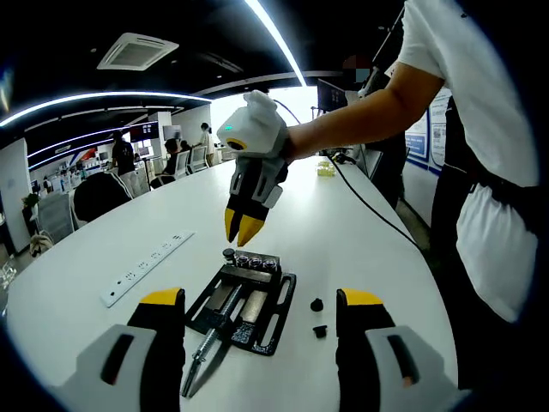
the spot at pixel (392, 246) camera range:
0.334 metres
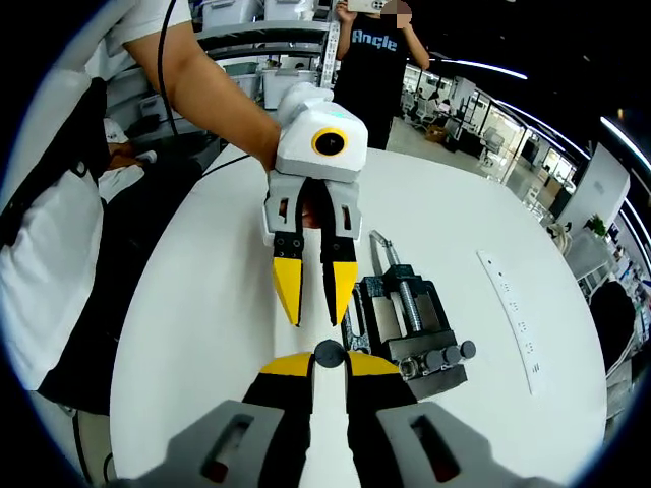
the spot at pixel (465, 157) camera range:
3.544 metres
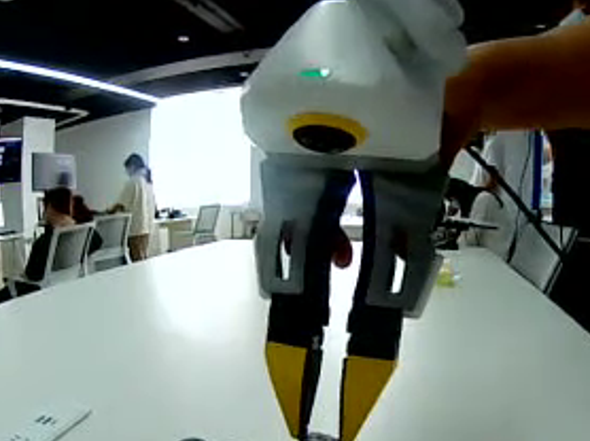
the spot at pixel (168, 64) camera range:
5.454 metres
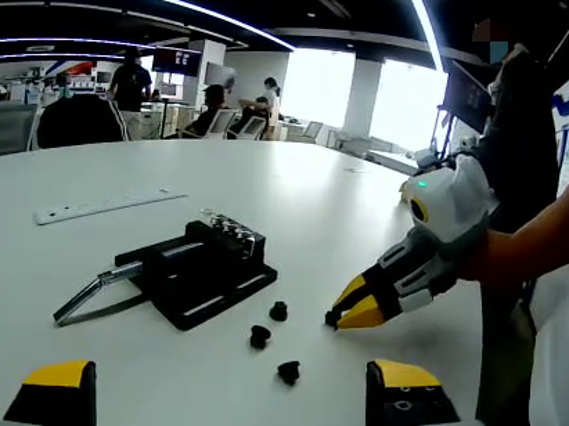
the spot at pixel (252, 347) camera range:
0.238 metres
